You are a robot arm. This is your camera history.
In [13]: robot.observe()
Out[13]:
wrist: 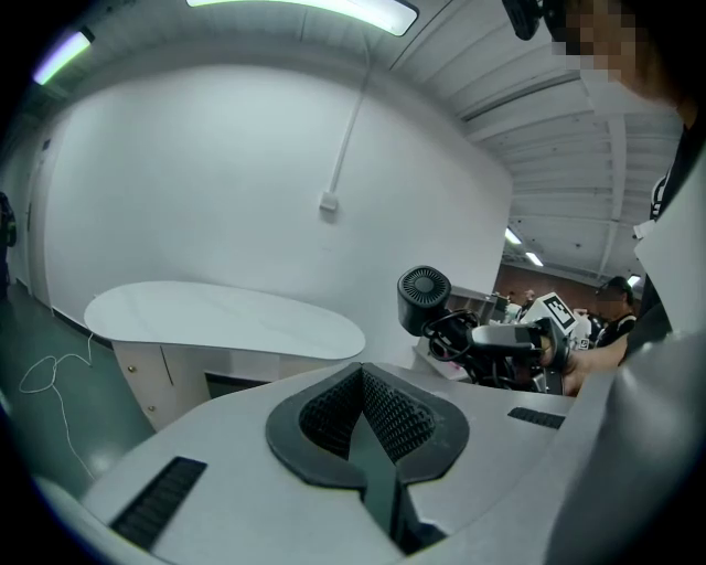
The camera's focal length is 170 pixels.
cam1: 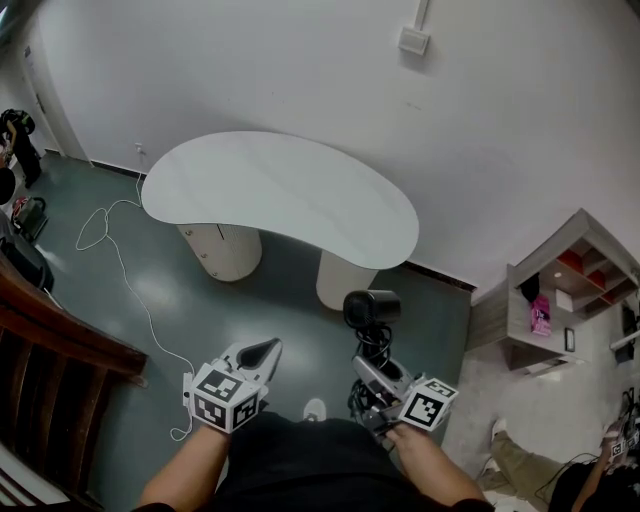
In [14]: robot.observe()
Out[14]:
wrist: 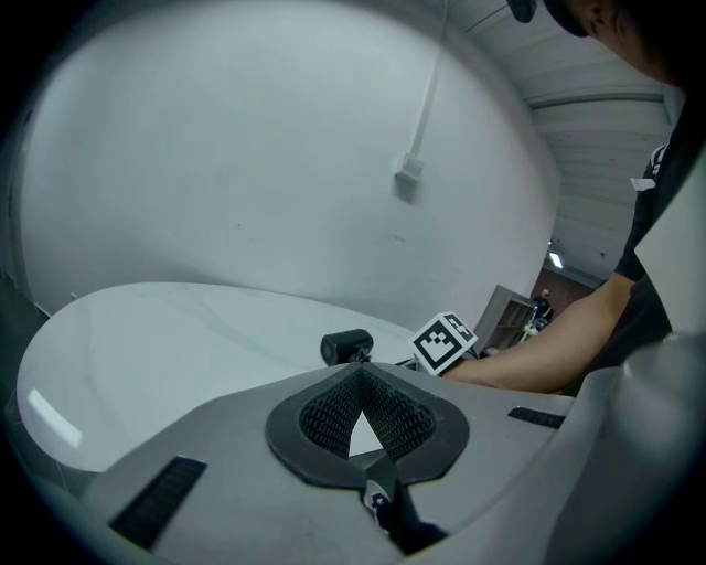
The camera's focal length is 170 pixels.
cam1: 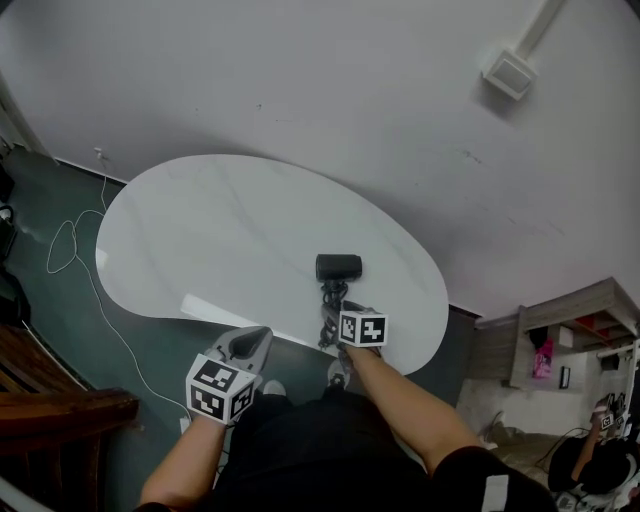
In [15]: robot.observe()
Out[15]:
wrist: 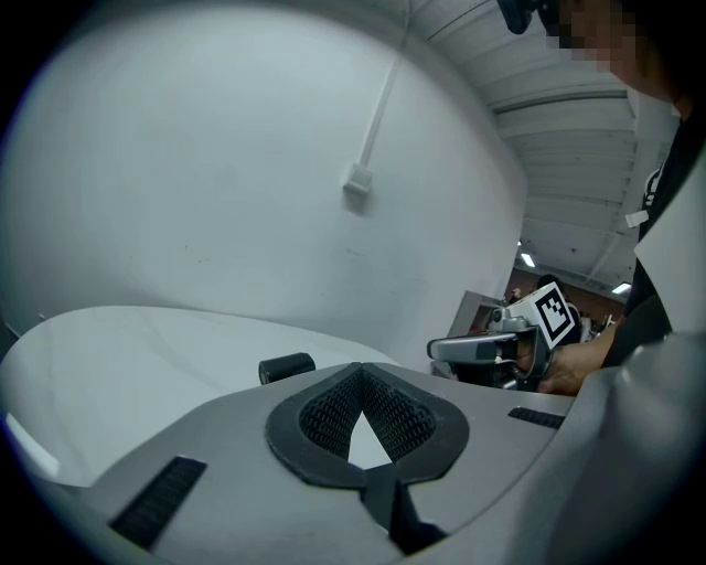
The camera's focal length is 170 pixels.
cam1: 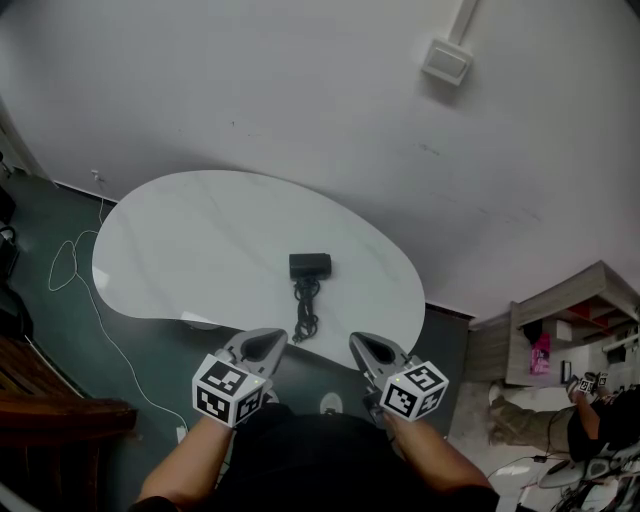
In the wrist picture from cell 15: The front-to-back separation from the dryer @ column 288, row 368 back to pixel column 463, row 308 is 0.752 m.
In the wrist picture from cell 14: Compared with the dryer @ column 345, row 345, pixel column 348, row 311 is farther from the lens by 0.293 m.
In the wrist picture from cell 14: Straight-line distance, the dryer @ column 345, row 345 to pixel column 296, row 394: 0.298 m.
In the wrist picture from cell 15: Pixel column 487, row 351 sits 0.158 m from the camera.
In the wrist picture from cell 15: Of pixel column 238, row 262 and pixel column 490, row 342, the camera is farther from pixel column 238, row 262.
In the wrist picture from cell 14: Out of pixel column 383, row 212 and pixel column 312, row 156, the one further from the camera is pixel column 383, row 212.
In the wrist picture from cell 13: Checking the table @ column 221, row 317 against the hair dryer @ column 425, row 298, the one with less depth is the hair dryer.
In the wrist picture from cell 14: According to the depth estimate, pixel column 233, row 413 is 0.048 m from the camera.
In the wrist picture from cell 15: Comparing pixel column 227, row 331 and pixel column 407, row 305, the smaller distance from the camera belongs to pixel column 227, row 331.
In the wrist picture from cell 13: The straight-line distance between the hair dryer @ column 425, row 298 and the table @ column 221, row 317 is 0.694 m.
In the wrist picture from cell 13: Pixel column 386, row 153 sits 0.906 m from the camera.
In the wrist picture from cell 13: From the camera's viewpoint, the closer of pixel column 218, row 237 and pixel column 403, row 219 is pixel column 218, row 237.
